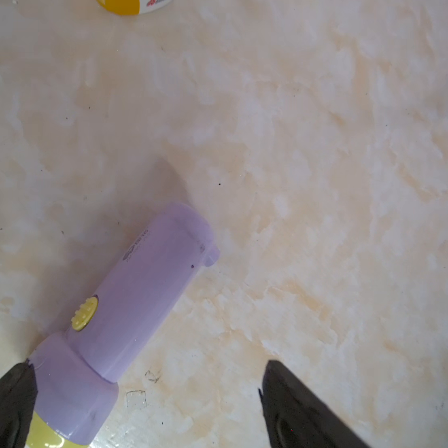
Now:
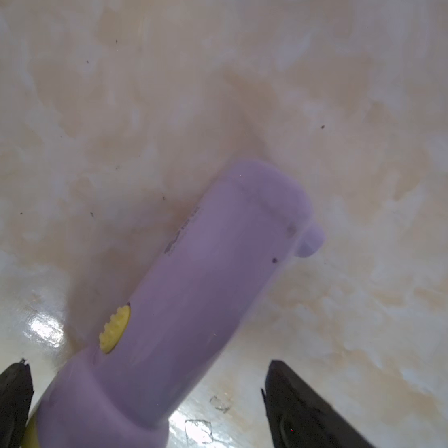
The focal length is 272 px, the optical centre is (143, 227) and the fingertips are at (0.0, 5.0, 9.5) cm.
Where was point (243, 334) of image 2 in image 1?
[169, 322]
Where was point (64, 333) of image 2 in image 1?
[31, 328]
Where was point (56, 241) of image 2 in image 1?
[30, 253]
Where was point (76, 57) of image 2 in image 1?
[57, 113]
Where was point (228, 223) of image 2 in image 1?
[166, 243]
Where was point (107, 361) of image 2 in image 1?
[79, 336]
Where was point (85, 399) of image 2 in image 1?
[66, 362]
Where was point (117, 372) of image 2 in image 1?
[91, 343]
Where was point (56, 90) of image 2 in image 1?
[40, 135]
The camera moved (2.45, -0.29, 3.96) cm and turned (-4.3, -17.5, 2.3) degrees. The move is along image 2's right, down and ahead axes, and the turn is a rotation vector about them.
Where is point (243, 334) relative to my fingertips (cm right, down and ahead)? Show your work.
Match in image 1: (169, 322)
Lens distortion: small
Without the rotation = (169, 322) rotated by (4.3, 17.5, -2.3) degrees = (260, 303)
Disparity in y = 303 - 334 = -31 px
Pixels from centre = 303 - 227 = 76 px
Depth = (focal length * move down - pixels from centre * move ahead) / disparity = (272 * (-0.29) - 76 * 3.96) / (-31) = (-78.88 - 300.96) / (-31) = -379.84 / (-31) = 12.3 cm
Right of the camera ≈ 4.5 cm
Down from the camera ≈ 4.5 cm
From the fingertips = (right, down, depth) - fingertips = (4.5, 4.5, 12.3) - (0.0, 5.0, 9.5) = (4.5, -0.5, 2.8) cm
Is that point where the fingertips would close? no
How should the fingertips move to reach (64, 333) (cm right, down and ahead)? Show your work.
Match in image 1: (31, 328)
Lens distortion: small
Without the rotation = (31, 328) rotated by (4.3, 17.5, -2.3) degrees = (125, 302)
Disparity in x = 125 - 64 = 61 px
Pixels from centre = 125 - 143 = -18 px
Depth = (focal length * move right - pixels from centre * move ahead) / disparity = (272 * 2.45 - (-18) * 3.96) / 61 = (666.4 - (-71.28)) / 61 = 737.68 / 61 = 12.1 cm
Right of the camera ≈ -3.5 cm
Down from the camera ≈ 4.4 cm
From the fingertips = (right, down, depth) - fingertips = (-3.5, 4.4, 12.1) - (0.0, 5.0, 9.5) = (-3.5, -0.6, 2.6) cm
Is that point where the fingertips would close? no
